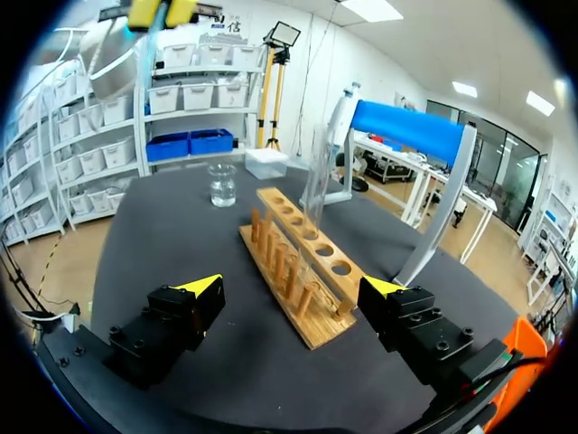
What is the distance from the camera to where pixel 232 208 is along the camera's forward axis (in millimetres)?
423

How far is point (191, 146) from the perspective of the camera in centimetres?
146.8

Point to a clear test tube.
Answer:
(316, 173)

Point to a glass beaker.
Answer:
(221, 185)

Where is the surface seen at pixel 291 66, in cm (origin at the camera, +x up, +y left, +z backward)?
(191.7, 2.3, -200.7)

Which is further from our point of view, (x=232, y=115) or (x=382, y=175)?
(x=382, y=175)

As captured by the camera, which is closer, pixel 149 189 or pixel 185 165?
pixel 149 189

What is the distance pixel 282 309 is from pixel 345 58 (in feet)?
11.268

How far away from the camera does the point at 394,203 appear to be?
8.007 feet

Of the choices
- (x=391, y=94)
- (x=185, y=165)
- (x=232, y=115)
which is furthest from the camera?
(x=391, y=94)

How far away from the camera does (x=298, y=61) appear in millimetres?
2011

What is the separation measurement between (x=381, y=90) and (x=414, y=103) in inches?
64.92

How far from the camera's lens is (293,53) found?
191.5cm

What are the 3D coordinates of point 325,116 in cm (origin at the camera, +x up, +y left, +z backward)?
(147.4, -50.8, -269.0)

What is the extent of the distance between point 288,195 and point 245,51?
1680mm

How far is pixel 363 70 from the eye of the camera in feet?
8.366

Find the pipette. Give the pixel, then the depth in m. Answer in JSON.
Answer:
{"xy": [343, 103], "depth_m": 0.325}

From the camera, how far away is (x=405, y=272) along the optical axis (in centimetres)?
25.3

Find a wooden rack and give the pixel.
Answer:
(302, 272)

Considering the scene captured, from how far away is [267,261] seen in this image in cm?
26.4

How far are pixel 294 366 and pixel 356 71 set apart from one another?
11.935ft
